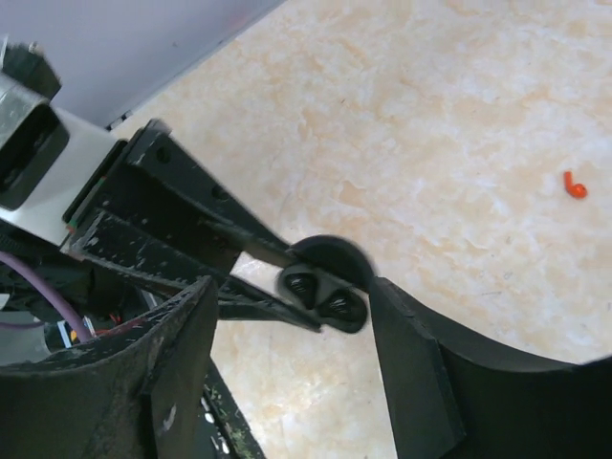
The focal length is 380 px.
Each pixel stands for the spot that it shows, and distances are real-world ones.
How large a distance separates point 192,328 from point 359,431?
319 millimetres

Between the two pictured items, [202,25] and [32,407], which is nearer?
[32,407]

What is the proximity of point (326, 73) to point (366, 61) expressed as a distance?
0.056 metres

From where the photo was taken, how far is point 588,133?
40.9 centimetres

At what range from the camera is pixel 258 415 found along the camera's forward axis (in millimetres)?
393

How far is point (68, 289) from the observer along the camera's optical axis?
1.128 feet

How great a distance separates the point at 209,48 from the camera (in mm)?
594

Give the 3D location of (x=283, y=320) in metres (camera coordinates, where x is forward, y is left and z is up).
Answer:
(0.205, 0.012, -0.048)

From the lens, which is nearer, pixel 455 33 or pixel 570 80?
pixel 570 80

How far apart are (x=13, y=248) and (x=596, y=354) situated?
0.491m

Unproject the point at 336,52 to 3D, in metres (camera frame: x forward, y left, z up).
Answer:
(0.522, -0.042, 0.253)

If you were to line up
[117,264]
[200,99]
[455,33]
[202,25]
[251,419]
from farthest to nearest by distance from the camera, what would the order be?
1. [202,25]
2. [200,99]
3. [455,33]
4. [251,419]
5. [117,264]

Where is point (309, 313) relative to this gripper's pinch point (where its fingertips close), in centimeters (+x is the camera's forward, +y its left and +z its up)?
(3.1, -0.5, -1.8)

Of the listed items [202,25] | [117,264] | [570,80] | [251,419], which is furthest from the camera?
[202,25]

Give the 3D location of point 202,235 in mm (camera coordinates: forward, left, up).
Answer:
(216, 60, -2)

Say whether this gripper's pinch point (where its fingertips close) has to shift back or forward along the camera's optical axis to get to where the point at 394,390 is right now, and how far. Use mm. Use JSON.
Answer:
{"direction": "back", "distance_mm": 36}

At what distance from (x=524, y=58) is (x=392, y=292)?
471 mm

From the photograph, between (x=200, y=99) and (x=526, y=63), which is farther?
(x=200, y=99)

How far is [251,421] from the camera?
39.3 cm

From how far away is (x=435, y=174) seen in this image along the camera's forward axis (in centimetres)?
43.3

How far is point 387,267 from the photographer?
412 millimetres

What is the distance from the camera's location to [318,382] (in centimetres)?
39.1

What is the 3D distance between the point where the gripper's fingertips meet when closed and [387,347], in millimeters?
45

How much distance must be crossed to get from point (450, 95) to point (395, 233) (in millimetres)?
193

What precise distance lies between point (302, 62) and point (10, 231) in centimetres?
41.9

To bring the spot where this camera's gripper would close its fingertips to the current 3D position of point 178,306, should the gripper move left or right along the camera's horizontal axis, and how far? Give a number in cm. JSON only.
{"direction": "left", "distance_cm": 3.3}

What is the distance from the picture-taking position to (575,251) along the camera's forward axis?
37.5 cm
